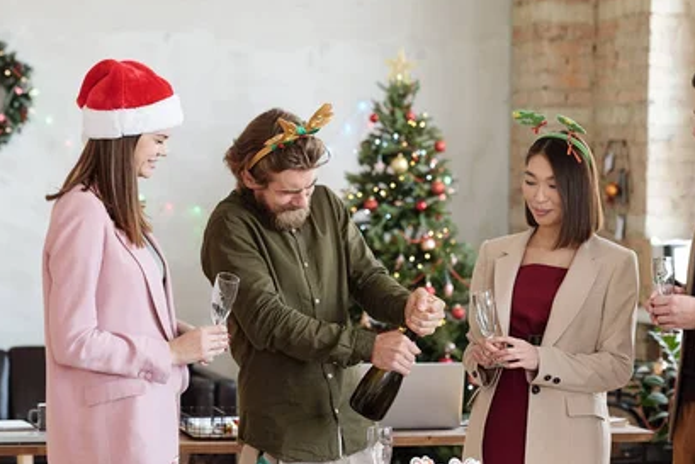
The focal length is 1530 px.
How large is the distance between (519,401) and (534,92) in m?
4.75

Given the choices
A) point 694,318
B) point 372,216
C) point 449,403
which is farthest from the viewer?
point 372,216

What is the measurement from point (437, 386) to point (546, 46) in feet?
13.5

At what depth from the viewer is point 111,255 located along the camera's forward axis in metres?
3.26

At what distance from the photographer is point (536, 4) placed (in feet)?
27.7

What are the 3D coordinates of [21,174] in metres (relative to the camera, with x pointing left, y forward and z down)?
(1.70, 7.99, -0.30)

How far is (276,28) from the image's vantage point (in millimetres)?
8328

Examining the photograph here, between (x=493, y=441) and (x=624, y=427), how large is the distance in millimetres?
1048

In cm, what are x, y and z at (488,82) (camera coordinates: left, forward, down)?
(-80, 868, -85)

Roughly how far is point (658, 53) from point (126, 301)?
4.89 meters

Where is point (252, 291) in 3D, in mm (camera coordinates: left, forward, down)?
(232, 3738, 145)

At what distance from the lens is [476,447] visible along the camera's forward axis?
3.92m

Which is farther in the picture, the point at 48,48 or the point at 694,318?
the point at 48,48

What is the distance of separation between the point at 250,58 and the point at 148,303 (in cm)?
509

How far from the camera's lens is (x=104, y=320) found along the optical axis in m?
3.25

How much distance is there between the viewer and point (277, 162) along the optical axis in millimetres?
3779

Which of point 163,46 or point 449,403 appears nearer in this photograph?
point 449,403

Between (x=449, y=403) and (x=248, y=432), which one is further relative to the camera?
(x=449, y=403)

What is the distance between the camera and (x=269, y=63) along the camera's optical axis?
8322mm

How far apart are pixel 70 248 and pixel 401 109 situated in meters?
4.72

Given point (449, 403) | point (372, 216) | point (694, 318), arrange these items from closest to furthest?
1. point (694, 318)
2. point (449, 403)
3. point (372, 216)

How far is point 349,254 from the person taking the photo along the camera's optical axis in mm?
4002

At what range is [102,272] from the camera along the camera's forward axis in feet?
10.7
